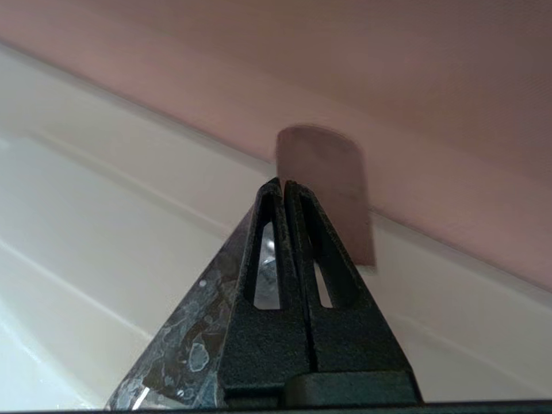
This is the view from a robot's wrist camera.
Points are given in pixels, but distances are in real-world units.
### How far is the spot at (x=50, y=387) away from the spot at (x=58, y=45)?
293 mm

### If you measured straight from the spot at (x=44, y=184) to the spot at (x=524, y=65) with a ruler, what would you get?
372 mm

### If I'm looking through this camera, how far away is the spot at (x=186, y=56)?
243 mm

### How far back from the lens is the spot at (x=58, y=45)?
292 mm

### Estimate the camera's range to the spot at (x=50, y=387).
314 mm

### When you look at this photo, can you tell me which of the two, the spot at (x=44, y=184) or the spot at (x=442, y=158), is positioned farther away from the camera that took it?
the spot at (x=44, y=184)

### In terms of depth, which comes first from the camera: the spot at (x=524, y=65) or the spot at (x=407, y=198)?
the spot at (x=524, y=65)

